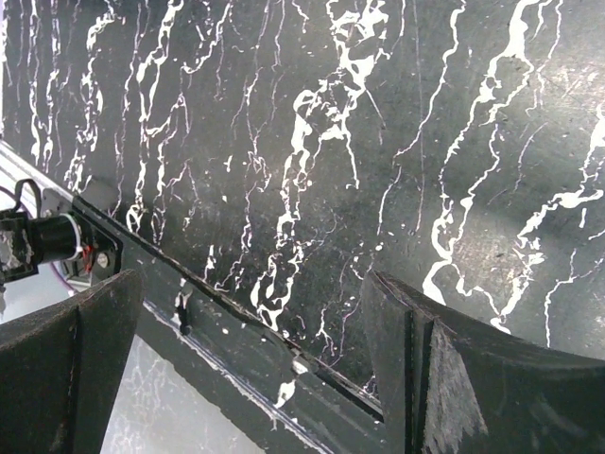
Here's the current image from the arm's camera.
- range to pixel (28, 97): 583 millimeters
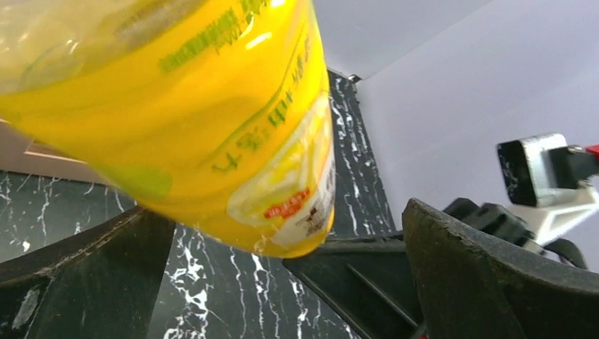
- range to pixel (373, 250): 213 millimeters
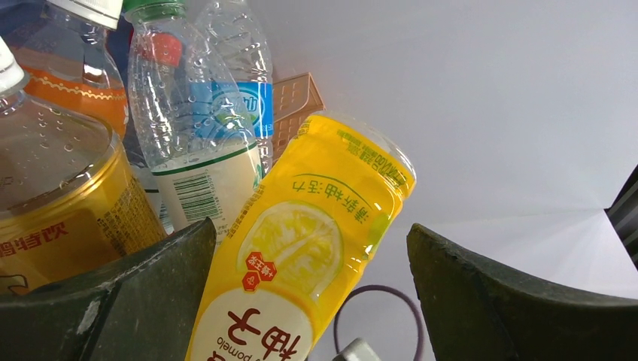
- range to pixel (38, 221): 99 millimeters
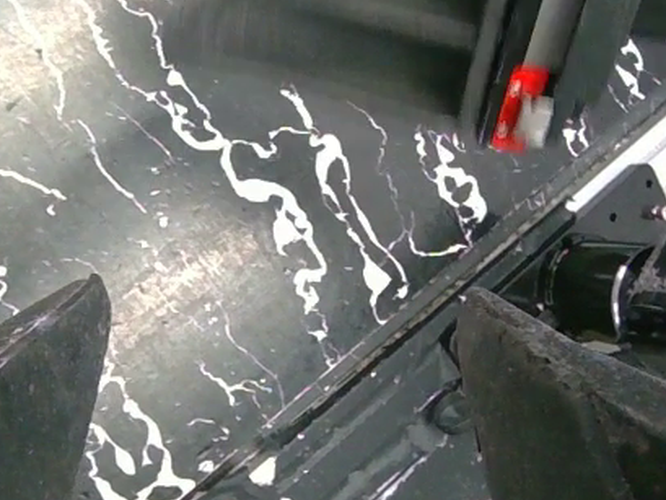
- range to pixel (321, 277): 385 millimeters
